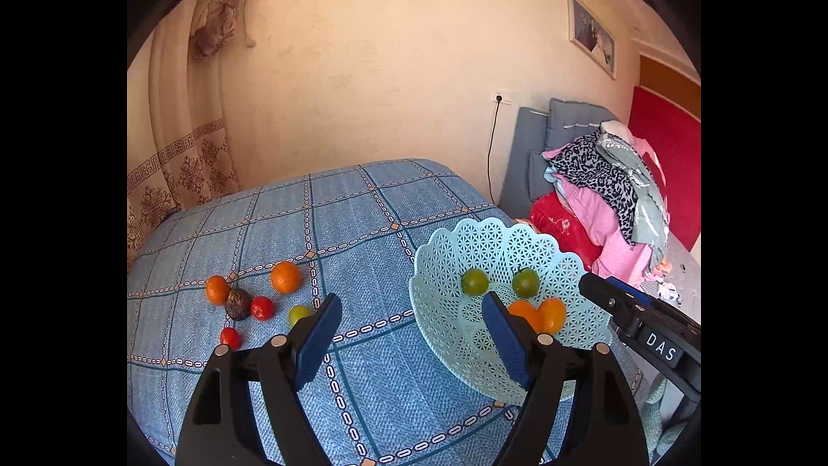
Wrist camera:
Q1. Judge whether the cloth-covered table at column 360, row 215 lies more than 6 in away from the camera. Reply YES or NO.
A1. YES

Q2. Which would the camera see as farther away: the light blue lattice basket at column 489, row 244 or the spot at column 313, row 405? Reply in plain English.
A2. It would be the light blue lattice basket at column 489, row 244.

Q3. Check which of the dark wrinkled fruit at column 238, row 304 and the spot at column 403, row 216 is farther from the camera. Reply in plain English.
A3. The spot at column 403, row 216 sits farther back.

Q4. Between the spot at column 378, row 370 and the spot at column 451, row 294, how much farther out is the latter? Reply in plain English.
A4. Roughly 2.0 in.

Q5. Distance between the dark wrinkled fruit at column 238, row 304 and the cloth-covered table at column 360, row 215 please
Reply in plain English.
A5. They're about 8.8 in apart.

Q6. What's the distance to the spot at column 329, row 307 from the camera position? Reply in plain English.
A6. 3.6 in.

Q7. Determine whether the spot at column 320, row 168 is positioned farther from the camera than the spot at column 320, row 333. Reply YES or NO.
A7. YES

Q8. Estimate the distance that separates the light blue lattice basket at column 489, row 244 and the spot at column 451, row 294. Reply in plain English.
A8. approx 3.3 in

